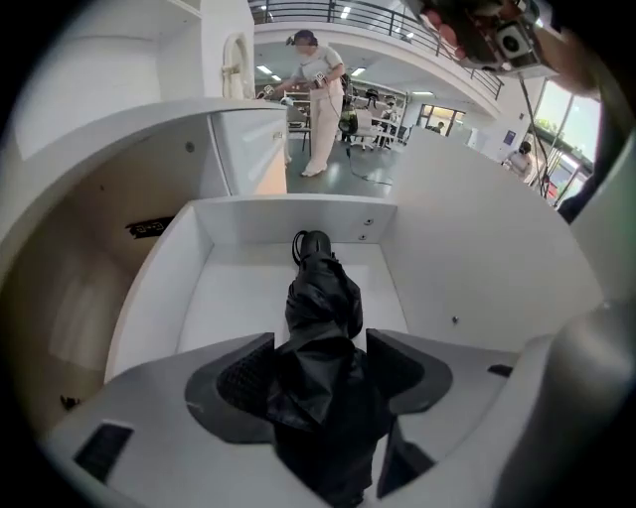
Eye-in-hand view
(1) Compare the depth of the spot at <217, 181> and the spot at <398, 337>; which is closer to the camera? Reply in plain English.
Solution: When the spot at <217, 181> and the spot at <398, 337> are compared by distance to the camera, the closer is the spot at <398, 337>.
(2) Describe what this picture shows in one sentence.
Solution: A gripper camera looks down on a folded umbrella lying in an open drawer, with people in a bright indoor space behind it.
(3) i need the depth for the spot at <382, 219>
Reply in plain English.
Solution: The camera is separated from the spot at <382, 219> by 210mm.
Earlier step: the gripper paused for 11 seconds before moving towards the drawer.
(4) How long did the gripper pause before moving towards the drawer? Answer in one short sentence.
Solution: It paused for 11 seconds.
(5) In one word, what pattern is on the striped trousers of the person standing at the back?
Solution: Plain
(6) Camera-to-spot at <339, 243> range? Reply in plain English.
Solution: The spot at <339, 243> sits 241mm from the camera.
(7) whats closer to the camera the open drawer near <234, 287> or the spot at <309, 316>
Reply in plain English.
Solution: Of the open drawer near <234, 287> and the spot at <309, 316>, nearest the camera position is the spot at <309, 316>.
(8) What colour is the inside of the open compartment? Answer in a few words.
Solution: White
